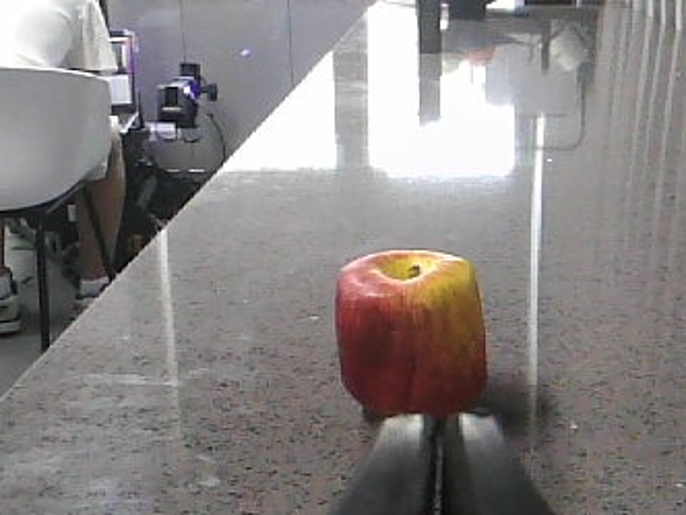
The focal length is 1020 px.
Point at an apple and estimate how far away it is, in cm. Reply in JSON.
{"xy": [412, 346], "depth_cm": 41.7}
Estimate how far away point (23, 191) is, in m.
2.339
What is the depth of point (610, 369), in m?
0.496
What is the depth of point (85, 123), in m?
2.401
